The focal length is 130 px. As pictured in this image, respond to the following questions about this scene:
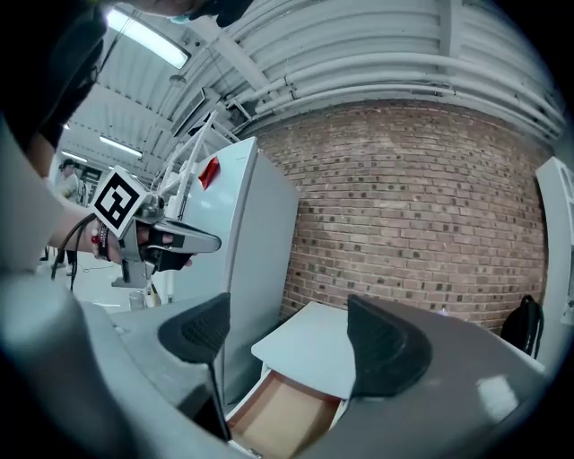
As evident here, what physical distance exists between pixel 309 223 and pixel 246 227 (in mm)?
528

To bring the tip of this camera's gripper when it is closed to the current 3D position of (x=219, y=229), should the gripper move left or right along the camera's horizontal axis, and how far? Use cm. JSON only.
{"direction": "left", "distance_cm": 25.5}

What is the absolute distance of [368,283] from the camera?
701 mm

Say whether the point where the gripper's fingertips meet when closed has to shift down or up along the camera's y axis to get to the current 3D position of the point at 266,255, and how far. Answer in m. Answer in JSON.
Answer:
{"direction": "down", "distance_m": 0.091}

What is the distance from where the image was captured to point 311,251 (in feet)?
2.982

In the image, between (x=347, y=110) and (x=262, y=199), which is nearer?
(x=262, y=199)

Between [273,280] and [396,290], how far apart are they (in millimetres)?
729

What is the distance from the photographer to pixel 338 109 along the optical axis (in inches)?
39.54

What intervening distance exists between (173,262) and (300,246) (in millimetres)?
829

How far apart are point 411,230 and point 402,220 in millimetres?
83

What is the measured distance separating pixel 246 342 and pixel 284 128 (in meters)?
1.827

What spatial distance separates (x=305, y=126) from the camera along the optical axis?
1.146 m

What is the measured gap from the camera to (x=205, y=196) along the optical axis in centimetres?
59.3

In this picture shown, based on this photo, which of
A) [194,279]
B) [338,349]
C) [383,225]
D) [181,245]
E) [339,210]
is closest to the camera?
[181,245]

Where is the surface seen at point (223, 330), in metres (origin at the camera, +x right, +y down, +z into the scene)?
(-0.041, 0.067, 0.072)

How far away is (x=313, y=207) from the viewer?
0.963 m

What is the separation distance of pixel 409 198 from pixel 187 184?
141.8 cm

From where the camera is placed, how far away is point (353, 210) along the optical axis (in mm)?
821

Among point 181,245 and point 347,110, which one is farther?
point 347,110

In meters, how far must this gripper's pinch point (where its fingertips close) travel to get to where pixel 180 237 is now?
0.150

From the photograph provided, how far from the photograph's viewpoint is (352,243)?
79.2 cm

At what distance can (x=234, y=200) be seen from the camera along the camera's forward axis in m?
0.490

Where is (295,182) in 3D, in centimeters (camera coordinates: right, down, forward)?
(7.8, -37.4, 107.9)

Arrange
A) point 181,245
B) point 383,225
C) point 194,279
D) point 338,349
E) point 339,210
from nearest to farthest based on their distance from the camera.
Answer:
point 181,245 → point 338,349 → point 194,279 → point 383,225 → point 339,210

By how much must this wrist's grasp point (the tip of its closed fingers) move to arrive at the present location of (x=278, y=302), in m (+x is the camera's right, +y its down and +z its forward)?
(-0.044, 0.448, 0.741)

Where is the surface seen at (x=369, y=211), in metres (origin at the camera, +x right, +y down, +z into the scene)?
(0.520, -0.107, 0.773)

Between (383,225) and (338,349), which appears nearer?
(338,349)
